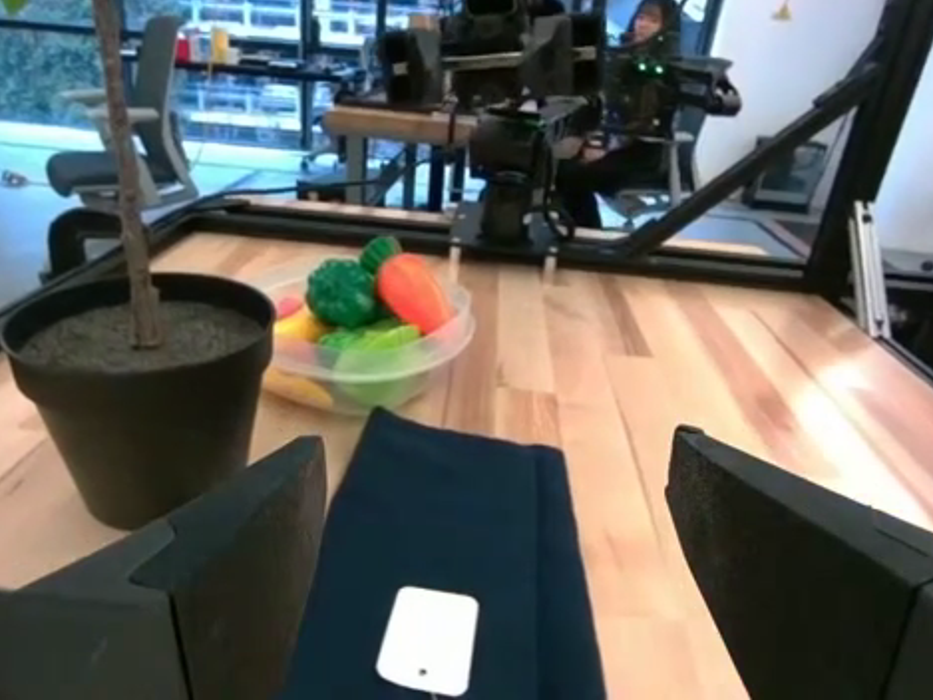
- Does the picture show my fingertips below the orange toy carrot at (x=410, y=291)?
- yes
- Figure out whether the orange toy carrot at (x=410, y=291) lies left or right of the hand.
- left
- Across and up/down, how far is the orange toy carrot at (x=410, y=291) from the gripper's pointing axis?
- left by 26 mm, down by 60 mm
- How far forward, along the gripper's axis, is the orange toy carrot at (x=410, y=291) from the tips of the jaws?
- 338 mm
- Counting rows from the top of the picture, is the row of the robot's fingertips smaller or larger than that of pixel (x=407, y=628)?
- smaller
